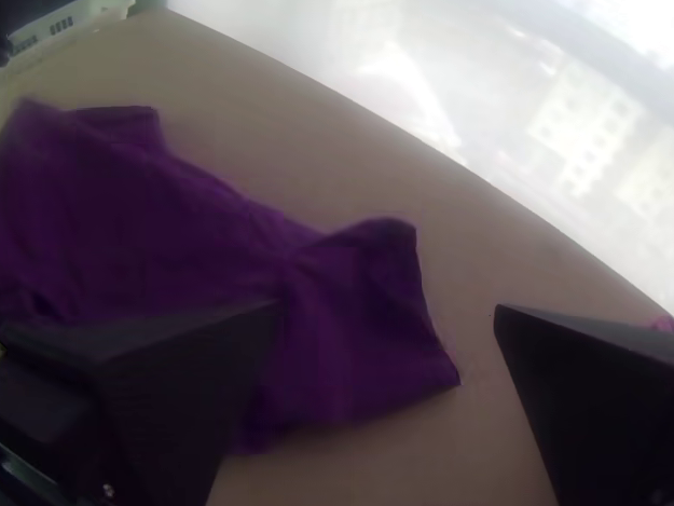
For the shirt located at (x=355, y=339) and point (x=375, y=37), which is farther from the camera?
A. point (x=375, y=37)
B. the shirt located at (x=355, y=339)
A
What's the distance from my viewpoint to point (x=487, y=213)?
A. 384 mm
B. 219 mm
A
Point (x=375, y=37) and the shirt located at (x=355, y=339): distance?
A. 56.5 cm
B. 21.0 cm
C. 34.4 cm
A
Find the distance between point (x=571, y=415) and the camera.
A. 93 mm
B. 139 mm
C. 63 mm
C
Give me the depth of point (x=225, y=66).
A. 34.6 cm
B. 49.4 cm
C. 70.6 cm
B
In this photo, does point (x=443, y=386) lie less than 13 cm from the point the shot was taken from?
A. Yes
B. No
B
